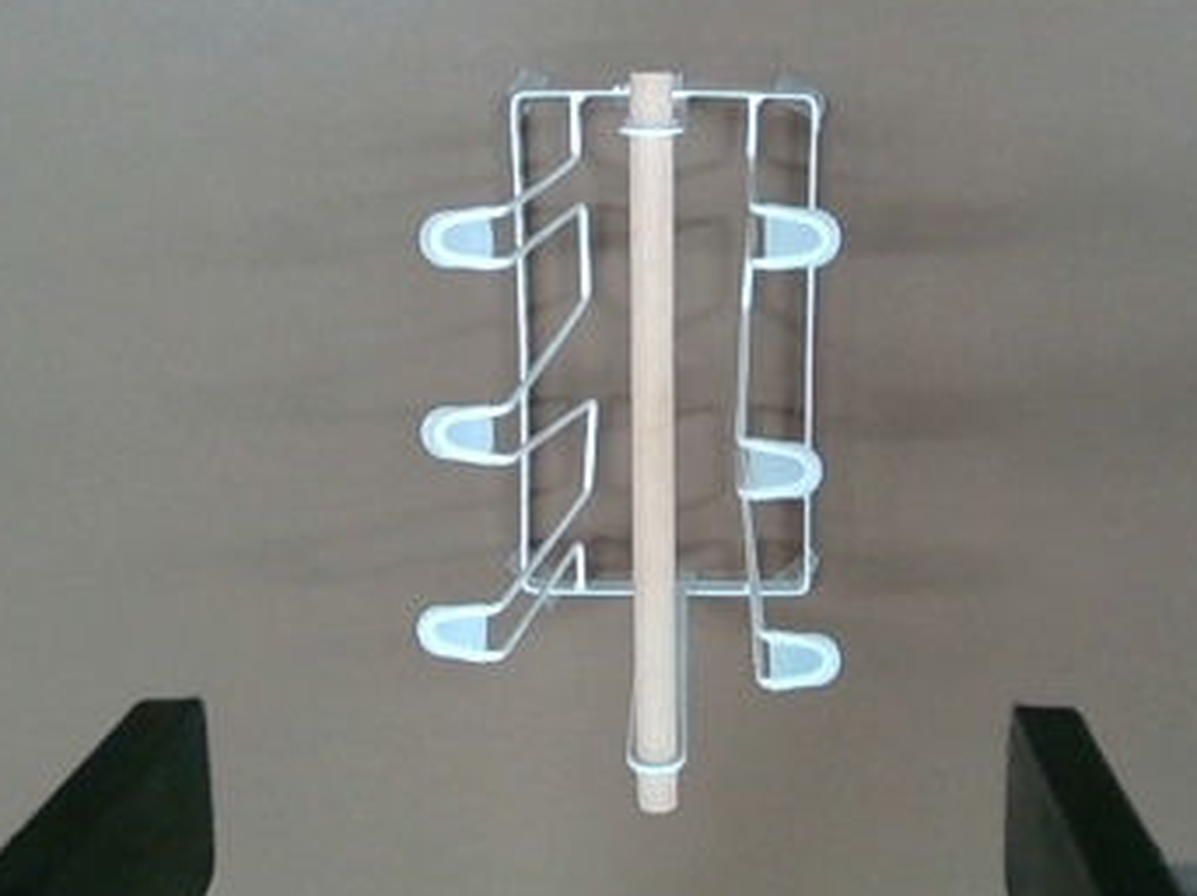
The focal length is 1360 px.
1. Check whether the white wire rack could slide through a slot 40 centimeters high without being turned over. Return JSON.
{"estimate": true}
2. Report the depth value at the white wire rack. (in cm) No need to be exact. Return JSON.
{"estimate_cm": 49}
